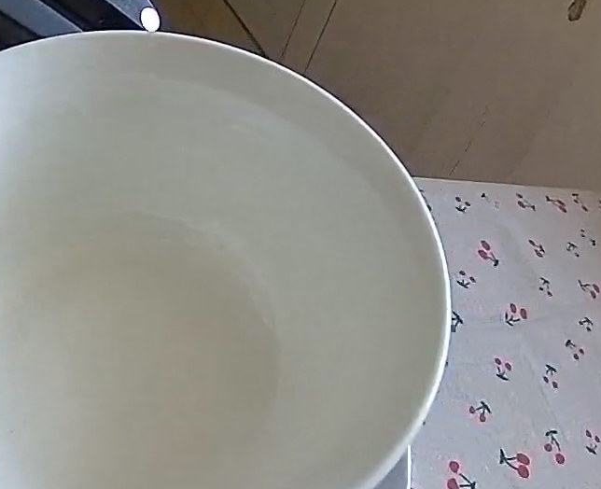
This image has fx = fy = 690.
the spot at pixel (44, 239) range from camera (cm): 13.9
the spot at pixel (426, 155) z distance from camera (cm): 98.2
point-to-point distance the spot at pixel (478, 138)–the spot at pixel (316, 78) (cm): 39.2
